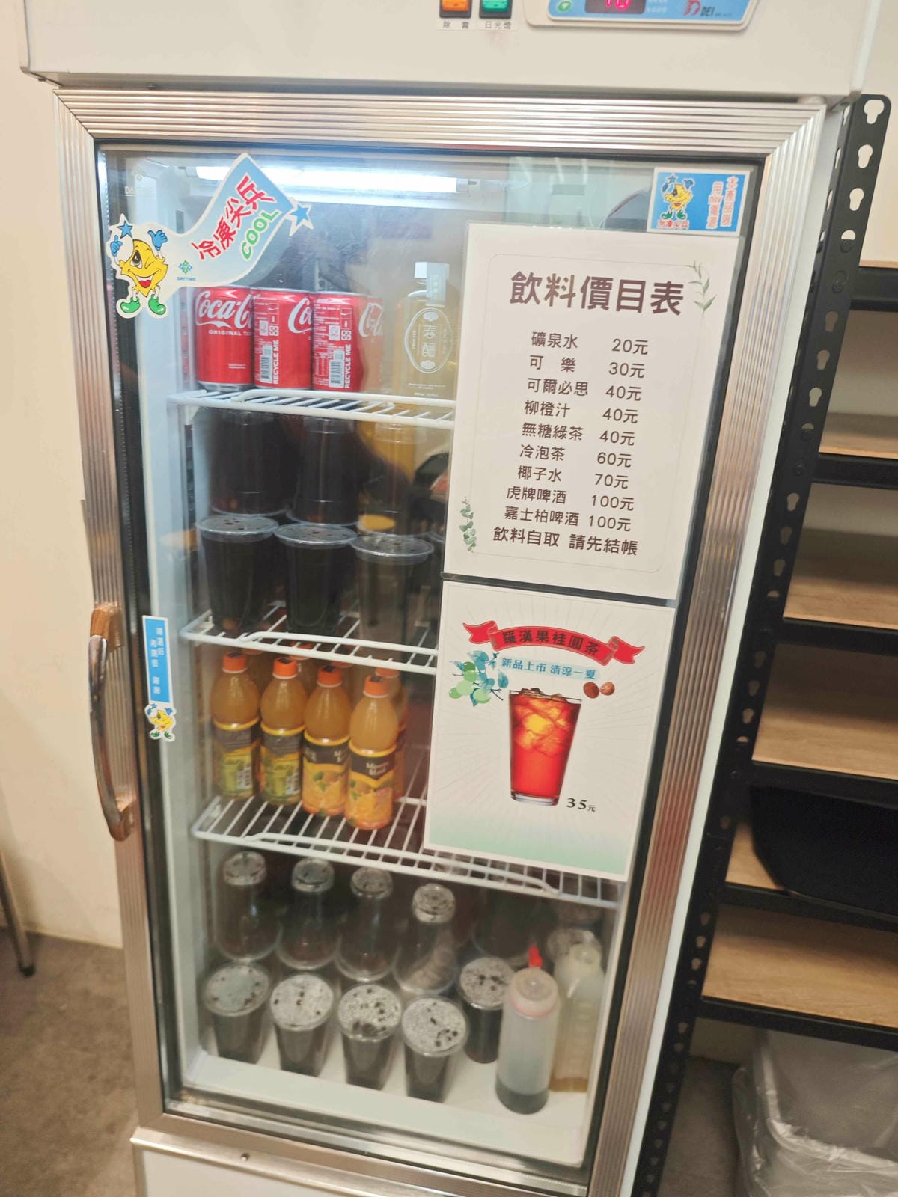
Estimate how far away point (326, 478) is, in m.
0.954
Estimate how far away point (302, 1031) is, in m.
1.113
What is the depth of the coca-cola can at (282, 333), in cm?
86.9
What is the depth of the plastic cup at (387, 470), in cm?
99.1
